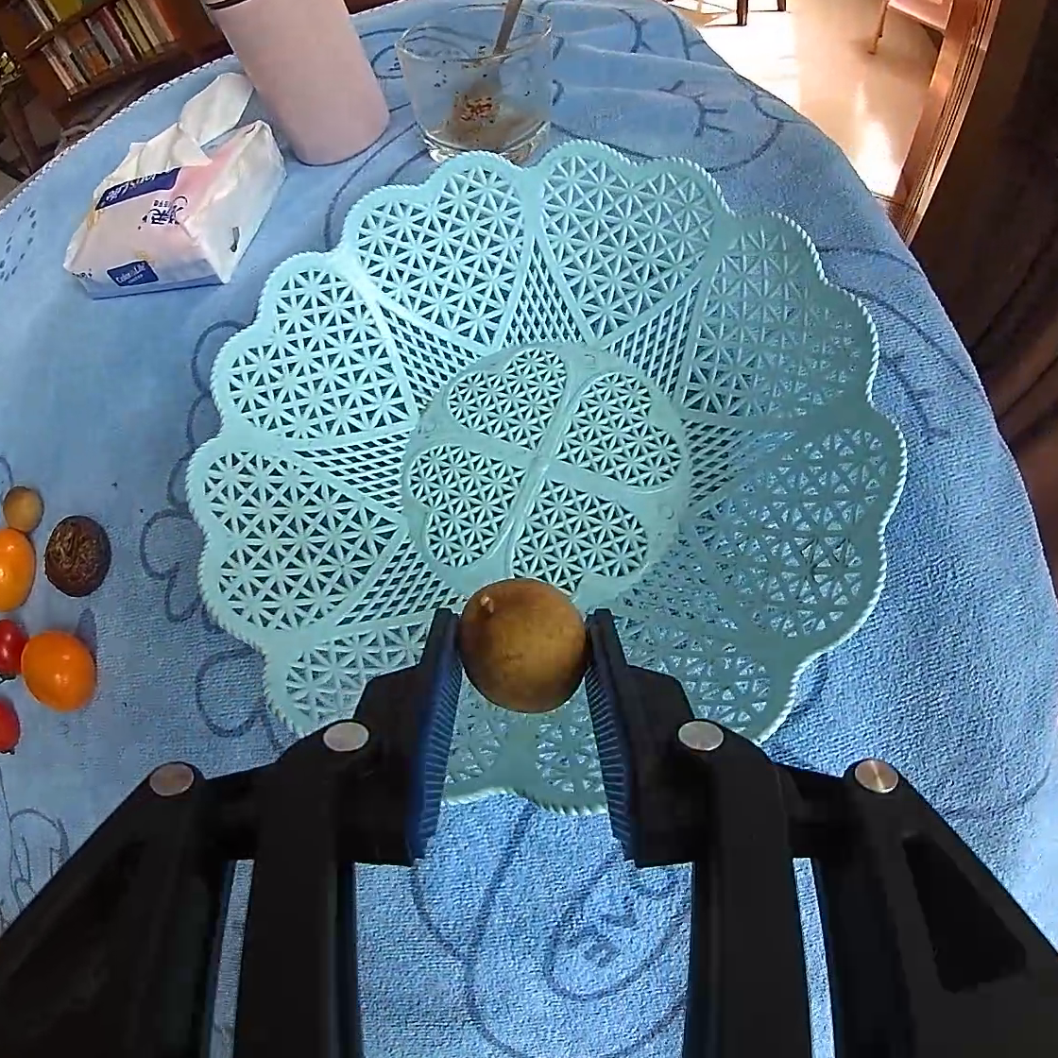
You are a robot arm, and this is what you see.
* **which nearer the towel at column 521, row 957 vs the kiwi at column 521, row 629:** kiwi
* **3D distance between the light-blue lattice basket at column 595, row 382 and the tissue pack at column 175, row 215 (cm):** 22
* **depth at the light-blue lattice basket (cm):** 21
